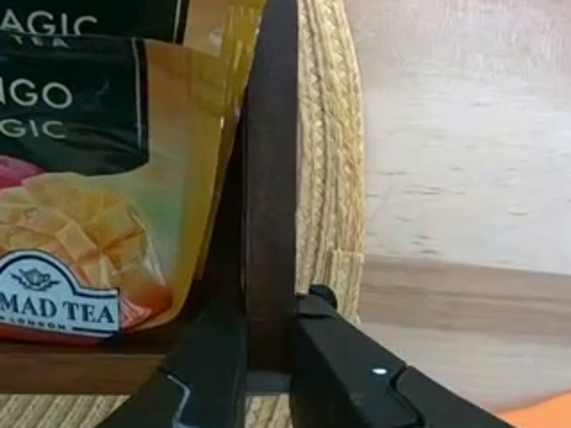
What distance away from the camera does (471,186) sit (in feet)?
0.554

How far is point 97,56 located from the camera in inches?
3.36

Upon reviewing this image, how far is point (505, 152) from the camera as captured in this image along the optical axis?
0.552 ft

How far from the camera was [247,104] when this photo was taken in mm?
106

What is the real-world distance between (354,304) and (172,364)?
9.7 centimetres

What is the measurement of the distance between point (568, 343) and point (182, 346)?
0.135 metres

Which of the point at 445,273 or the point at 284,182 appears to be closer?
the point at 284,182

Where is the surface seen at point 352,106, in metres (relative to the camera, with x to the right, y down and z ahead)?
(0.018, -0.030, 0.167)

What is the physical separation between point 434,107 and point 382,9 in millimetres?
31

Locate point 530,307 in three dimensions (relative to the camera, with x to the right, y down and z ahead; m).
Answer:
(0.070, 0.027, 0.174)

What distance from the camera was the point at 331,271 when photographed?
0.543 feet

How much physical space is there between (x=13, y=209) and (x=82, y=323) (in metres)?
0.028

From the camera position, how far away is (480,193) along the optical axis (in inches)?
6.66

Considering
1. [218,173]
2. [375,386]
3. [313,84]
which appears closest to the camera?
[375,386]

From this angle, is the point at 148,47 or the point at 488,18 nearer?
the point at 148,47

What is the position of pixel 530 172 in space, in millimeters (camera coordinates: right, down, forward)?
(67, -11, 169)

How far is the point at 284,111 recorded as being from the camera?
10.9cm

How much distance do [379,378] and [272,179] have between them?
0.046m

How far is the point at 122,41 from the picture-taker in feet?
0.277

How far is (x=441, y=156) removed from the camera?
168 mm

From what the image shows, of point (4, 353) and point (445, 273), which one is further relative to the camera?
point (445, 273)

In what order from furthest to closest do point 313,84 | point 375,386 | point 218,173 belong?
1. point 313,84
2. point 218,173
3. point 375,386

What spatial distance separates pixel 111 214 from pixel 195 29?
38 millimetres
